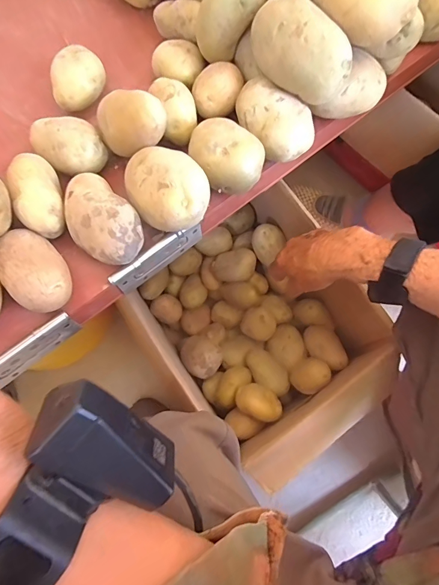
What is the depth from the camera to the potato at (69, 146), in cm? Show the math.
Opposite edges: (32, 146), (105, 146)
True size across the line of sight: about 7.0 cm
Size in the image = 105 - 32 = 73 px
Focal length: about 360 px
Depth = focal length * true size / size in the image = 360 * 7.0 / 73 = 34.5 cm
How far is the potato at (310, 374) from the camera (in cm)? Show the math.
Opposite edges: (294, 388), (326, 363)
True size across the line of sight: about 5.9 cm
Size in the image = sqrt((326 - 294)^2 + (388 - 363)^2) = 41 px
Depth = focal length * true size / size in the image = 360 * 5.9 / 41 = 51.8 cm
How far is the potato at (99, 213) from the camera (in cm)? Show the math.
Opposite edges: (66, 187), (136, 256)
True size across the line of sight: about 8.7 cm
Size in the image = sqrt((136 - 66)^2 + (256 - 187)^2) = 98 px
Depth = focal length * true size / size in the image = 360 * 8.7 / 98 = 32.0 cm
